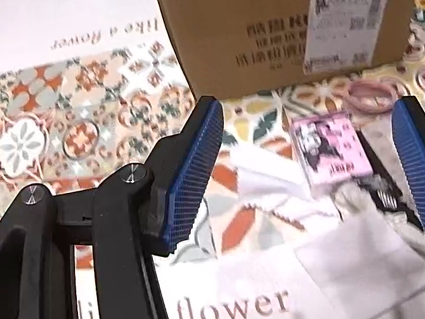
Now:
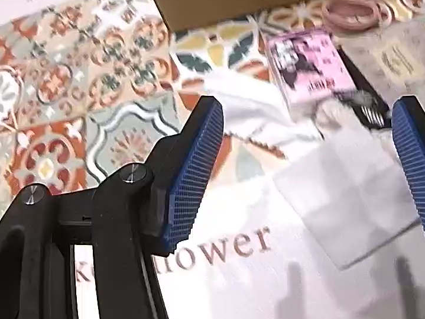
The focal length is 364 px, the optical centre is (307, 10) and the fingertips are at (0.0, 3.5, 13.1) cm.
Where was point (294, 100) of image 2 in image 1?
[316, 181]
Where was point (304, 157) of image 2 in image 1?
[322, 231]
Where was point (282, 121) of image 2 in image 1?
[303, 197]
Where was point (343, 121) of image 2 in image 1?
[360, 204]
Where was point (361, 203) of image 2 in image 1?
[372, 271]
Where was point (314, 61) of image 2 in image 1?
[335, 145]
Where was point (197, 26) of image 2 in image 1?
[224, 98]
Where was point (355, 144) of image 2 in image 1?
[370, 223]
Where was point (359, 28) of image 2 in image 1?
[378, 111]
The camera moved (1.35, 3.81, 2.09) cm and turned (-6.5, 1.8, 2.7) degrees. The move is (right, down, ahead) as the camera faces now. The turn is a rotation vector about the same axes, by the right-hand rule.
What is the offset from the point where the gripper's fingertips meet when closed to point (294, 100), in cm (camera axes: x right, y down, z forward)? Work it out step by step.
Same point in image 1: (316, 181)
Lens distortion: too large to triangulate
Depth by eye ~ 25.0 cm
Right of the camera = (x - centre x) * depth / focal length = (294 - 307) * 25.0 / 364 = -0.9 cm
Down from the camera = (y - centre y) * depth / focal length = (100 - 10) * 25.0 / 364 = 6.2 cm
Offset = (right, down, depth) - fingertips = (-0.9, 6.2, 25.0) - (0.0, 3.5, 13.1) = (-0.9, 2.7, 11.9) cm
Between the fingers? no
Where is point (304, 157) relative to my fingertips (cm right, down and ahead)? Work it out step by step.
Same point in image 1: (322, 231)
Lens distortion: too large to triangulate
Depth by eye ~ 24.3 cm
Right of the camera ~ -0.2 cm
Down from the camera ~ 10.4 cm
Offset = (right, down, depth) - fingertips = (-0.2, 10.4, 24.3) - (0.0, 3.5, 13.1) = (-0.2, 6.9, 11.2) cm
Between the fingers? no
